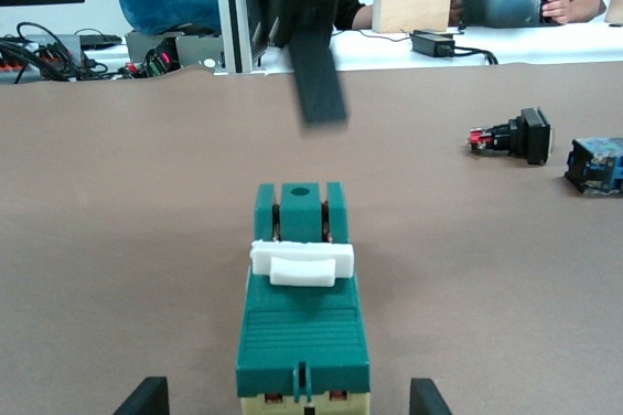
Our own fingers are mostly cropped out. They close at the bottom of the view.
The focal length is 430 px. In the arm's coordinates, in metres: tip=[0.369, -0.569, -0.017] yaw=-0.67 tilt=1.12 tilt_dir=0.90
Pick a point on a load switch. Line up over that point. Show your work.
Load switch: pixel (302, 328)
Where the gripper would land: (289, 404)
Gap right in the image ~ 0.006 m
Gap up in the image ~ 0.002 m
Image right, in the arm's axes = (cos(yaw), sin(yaw)) = (cos(-0.67), sin(-0.67)) = (0.784, -0.621)
Image up, in the arm's axes = (-sin(yaw), cos(yaw)) = (0.621, 0.784)
Move = gap right * image right + gap up * image up = 0.006 * (0.784, -0.621) + 0.002 * (0.621, 0.784) = (0.006, -0.002) m
New position = tip + move = (0.369, -0.569) + (0.006, -0.002) = (0.375, -0.571) m
Length of the move = sqrt(0.006**2 + (-0.002)**2) = 0.006 m
Lined up to begin with (within 0.02 m)? 0.006 < 0.02, so yes
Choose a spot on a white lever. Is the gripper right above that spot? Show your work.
White lever: pixel (300, 263)
Where the gripper would land: (289, 404)
Gap right in the image ~ 0.006 m
Gap up in the image ~ 0.024 m
Image right, in the arm's axes = (cos(yaw), sin(yaw)) = (cos(-0.67), sin(-0.67)) = (0.784, -0.621)
Image up, in the arm's axes = (-sin(yaw), cos(yaw)) = (0.621, 0.784)
Move = gap right * image right + gap up * image up = 0.006 * (0.784, -0.621) + 0.024 * (0.621, 0.784) = (0.020, 0.015) m
New position = tip + move = (0.369, -0.569) + (0.020, 0.015) = (0.389, -0.554) m
Length of the move = sqrt(0.020**2 + 0.015**2) = 0.025 m
Lined up (within 0.02 m)? 0.025 >= 0.02, so no
